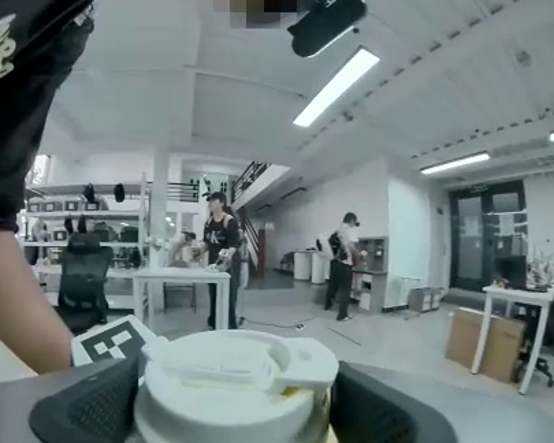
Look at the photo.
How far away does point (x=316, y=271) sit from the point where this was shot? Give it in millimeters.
4681 millimeters.
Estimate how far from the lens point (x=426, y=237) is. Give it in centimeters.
393.0 centimeters.
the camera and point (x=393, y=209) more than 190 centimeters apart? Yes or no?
Yes.
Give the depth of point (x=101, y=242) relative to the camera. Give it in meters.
2.173 meters.
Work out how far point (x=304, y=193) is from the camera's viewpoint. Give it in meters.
5.693 meters.
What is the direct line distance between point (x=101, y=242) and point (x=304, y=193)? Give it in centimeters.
477.0 centimeters.
